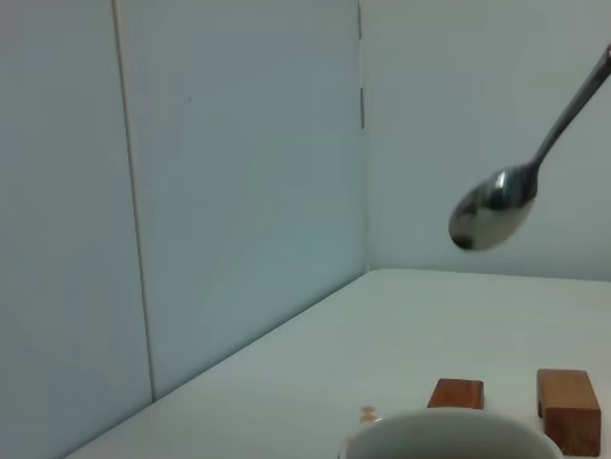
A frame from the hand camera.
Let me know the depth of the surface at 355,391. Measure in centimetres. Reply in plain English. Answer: The surface at 355,391 appears at a camera distance of 56.4 centimetres.
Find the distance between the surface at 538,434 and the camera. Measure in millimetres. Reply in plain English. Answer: The surface at 538,434 lies at roughly 290 millimetres from the camera.
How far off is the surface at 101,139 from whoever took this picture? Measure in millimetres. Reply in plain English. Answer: In this image, the depth of the surface at 101,139 is roughly 504 millimetres.
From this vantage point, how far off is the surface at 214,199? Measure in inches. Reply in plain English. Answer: The camera sees the surface at 214,199 at a depth of 24.4 inches.
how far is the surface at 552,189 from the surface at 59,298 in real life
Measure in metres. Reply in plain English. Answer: As the crow flies, the surface at 59,298 to the surface at 552,189 is 0.513 metres.
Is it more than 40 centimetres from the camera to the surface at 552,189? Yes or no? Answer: yes
